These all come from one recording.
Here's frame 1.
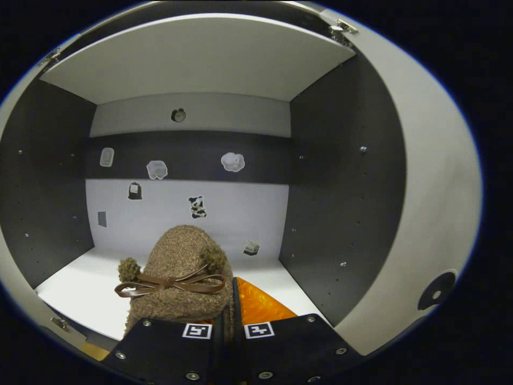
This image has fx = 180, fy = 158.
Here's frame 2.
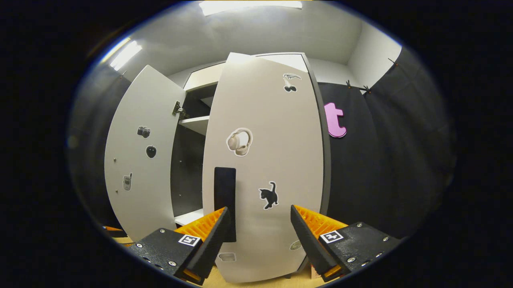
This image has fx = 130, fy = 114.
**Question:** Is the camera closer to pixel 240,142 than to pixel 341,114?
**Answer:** yep

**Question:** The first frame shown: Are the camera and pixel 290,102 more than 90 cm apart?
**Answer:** nope

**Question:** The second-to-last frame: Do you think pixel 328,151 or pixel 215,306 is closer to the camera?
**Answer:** Pretty sure it's pixel 215,306.

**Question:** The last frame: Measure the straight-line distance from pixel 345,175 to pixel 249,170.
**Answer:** About 65.4 cm.

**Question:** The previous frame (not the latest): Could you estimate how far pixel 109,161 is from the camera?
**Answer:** It's 28.3 cm away.

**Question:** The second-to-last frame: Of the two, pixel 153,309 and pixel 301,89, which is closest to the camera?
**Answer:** Should be pixel 153,309.

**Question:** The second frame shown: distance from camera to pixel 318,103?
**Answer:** That's 29.8 cm.

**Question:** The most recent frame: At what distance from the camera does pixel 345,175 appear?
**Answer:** 60.4 cm, roughly.

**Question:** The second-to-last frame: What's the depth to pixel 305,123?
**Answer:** 33.5 cm from the camera.

